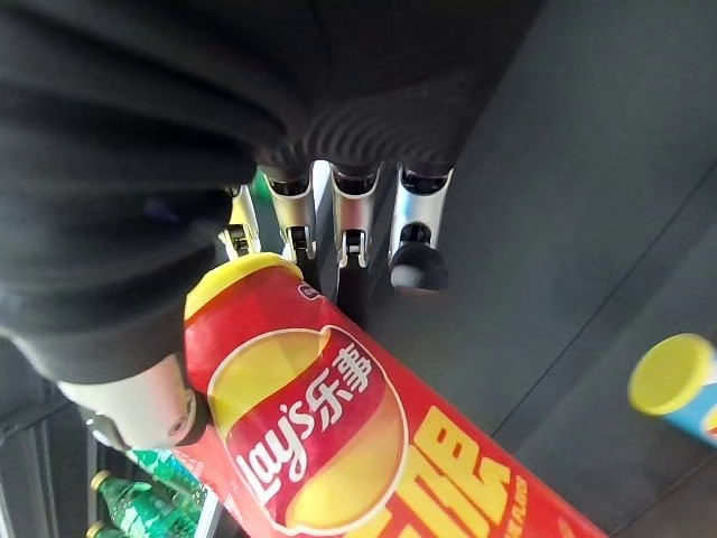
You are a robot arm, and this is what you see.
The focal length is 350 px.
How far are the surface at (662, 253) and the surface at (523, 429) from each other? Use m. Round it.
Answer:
Measured in 3D, the distance from the surface at (662, 253) to the surface at (523, 429) is 0.31 meters.
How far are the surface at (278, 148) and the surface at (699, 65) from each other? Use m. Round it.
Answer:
Measured in 3D, the distance from the surface at (278, 148) to the surface at (699, 65) is 0.47 meters.
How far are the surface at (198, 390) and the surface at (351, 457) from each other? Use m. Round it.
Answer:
Measured in 3D, the distance from the surface at (198, 390) to the surface at (351, 457) is 0.04 meters.
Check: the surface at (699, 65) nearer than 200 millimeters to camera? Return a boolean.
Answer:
false
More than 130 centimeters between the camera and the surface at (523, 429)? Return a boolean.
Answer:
false
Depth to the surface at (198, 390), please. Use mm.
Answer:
The distance from the camera to the surface at (198, 390) is 97 millimeters.
